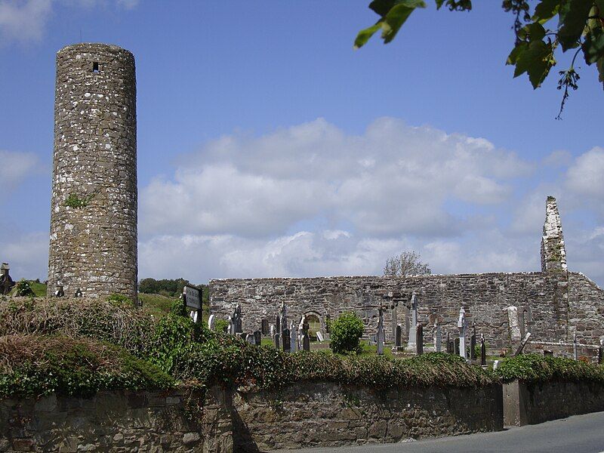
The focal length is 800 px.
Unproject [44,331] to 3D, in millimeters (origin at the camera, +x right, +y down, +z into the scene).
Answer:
(-3605, 1477, 11227)

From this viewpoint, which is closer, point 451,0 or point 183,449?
point 451,0

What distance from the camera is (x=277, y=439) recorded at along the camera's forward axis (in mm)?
13078

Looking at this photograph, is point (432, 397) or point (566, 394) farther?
point (566, 394)

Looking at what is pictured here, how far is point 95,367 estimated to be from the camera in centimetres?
1048

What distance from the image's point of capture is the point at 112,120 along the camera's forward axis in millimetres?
20172

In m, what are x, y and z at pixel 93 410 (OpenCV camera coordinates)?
(-2.70, 2.38, 10.38)

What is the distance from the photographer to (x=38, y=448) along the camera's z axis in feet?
32.2

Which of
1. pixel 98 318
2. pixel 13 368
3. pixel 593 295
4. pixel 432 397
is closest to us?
pixel 13 368

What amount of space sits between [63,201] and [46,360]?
34.4 feet

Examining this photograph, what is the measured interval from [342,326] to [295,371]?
11.5m

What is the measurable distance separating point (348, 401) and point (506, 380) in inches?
216

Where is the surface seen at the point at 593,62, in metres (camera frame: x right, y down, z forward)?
(1.10, -0.62, 3.02)

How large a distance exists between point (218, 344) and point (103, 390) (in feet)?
7.44

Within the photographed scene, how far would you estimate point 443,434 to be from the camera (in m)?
15.6

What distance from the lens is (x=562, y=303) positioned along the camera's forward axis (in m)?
30.8

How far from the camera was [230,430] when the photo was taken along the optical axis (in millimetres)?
11969

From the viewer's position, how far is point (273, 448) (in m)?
13.0

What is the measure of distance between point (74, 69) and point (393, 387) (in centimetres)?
1159

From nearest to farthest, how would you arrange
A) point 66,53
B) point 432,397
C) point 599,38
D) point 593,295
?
point 599,38
point 432,397
point 66,53
point 593,295

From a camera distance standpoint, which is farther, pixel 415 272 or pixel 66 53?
pixel 415 272

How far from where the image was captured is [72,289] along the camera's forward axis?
19.4 m

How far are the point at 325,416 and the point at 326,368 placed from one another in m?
0.82
